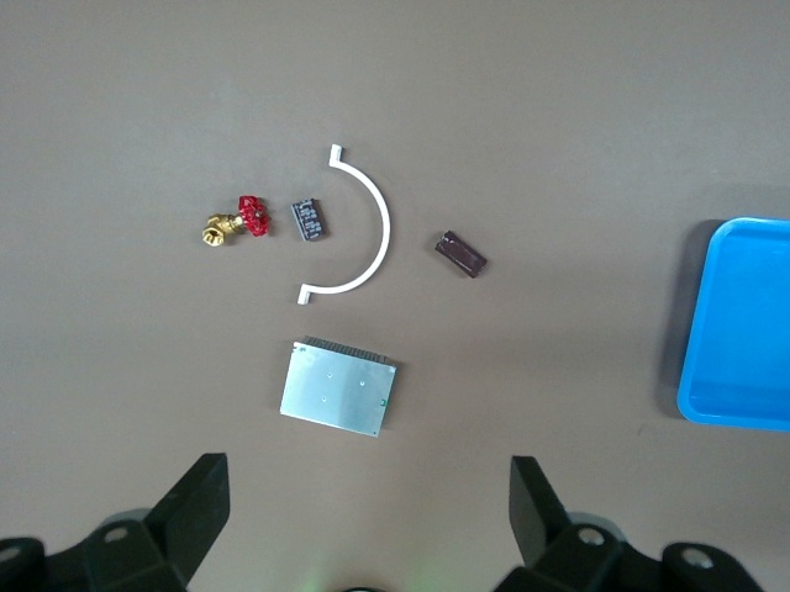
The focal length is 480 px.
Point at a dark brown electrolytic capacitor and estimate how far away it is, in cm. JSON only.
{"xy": [451, 246], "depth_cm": 59.2}
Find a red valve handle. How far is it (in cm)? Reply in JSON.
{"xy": [251, 209], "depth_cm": 55.8}
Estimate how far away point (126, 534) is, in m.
0.104
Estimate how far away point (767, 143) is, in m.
0.574
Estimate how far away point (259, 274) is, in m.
0.617
